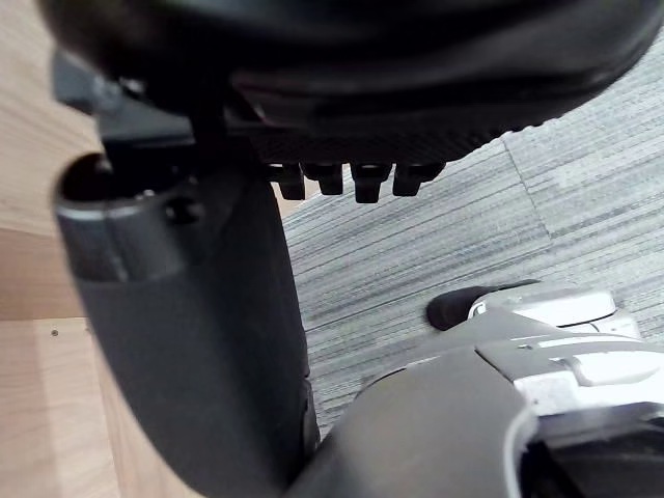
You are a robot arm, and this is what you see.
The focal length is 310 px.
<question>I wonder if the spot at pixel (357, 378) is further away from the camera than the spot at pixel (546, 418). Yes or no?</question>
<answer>yes</answer>
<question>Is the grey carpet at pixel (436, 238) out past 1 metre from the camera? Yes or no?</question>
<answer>no</answer>
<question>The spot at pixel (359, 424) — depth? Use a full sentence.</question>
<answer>The spot at pixel (359, 424) lies at roughly 0.08 metres from the camera.</answer>
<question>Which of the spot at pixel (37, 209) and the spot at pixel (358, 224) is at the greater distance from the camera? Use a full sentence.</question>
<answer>Comparing the spot at pixel (358, 224) and the spot at pixel (37, 209), the more distant object is the spot at pixel (358, 224).</answer>
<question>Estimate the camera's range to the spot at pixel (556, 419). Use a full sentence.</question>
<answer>From the viewpoint of this photo, the spot at pixel (556, 419) is 0.06 metres away.</answer>
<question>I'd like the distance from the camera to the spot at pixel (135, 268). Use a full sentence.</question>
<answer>From where the picture was taken, the spot at pixel (135, 268) is about 0.04 metres away.</answer>
